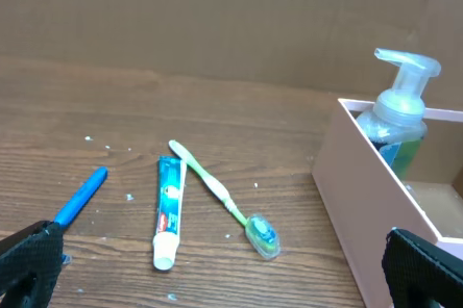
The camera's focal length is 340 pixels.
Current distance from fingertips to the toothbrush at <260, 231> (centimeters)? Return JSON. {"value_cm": 21.5}
